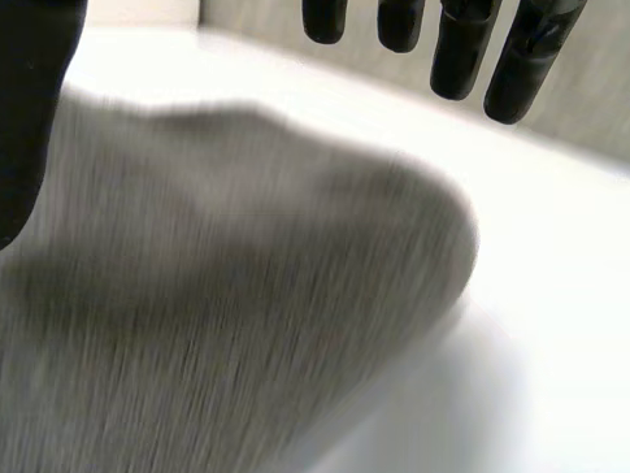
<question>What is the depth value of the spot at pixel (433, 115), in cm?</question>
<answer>63 centimetres</answer>
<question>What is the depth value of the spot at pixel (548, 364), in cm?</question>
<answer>26 centimetres</answer>
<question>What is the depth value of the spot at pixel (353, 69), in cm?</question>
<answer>74 centimetres</answer>
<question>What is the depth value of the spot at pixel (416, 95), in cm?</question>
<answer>69 centimetres</answer>
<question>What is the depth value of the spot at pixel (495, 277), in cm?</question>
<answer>32 centimetres</answer>
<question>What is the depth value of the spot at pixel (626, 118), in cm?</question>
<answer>55 centimetres</answer>
